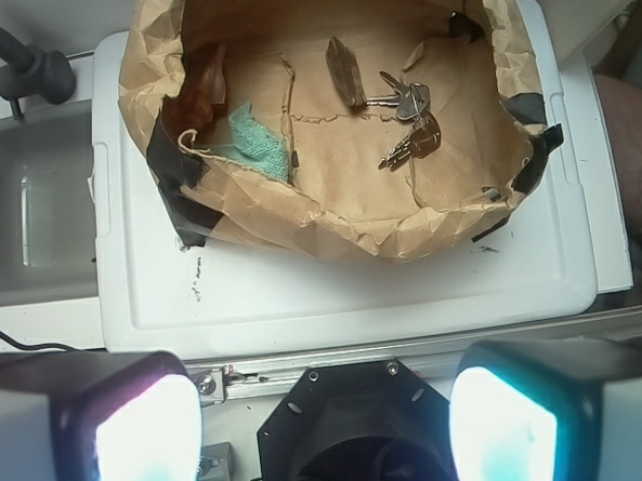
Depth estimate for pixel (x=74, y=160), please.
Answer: 31.3 centimetres
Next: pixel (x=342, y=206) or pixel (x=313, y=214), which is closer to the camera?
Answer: Pixel (x=313, y=214)
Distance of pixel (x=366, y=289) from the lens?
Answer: 28.8 centimetres
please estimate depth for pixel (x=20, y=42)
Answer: 26.9 centimetres
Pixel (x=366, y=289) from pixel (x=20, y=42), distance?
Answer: 35.9 centimetres
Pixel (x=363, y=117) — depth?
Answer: 30.2 centimetres
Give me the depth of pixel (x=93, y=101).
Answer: 31.1 centimetres
